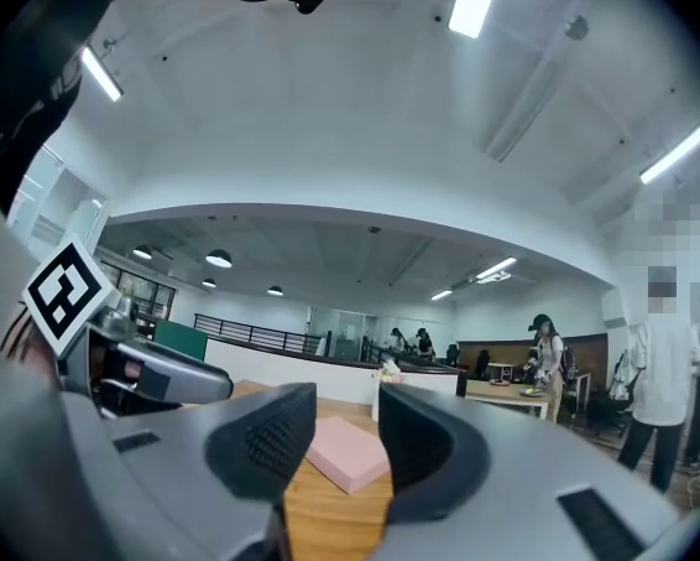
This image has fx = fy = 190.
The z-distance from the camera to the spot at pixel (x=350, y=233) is 4.37 m.
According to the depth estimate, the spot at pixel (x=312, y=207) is 1.49 m from the camera.
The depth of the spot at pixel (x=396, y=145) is 1.72 m.
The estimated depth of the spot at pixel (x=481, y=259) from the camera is 4.17 m.
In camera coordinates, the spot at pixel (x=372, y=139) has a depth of 1.72 m.
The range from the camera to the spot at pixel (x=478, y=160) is 1.76 m.
